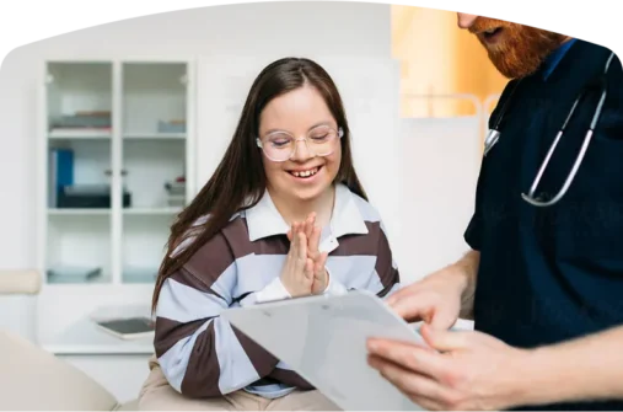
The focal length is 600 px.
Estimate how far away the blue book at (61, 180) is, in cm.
182.6
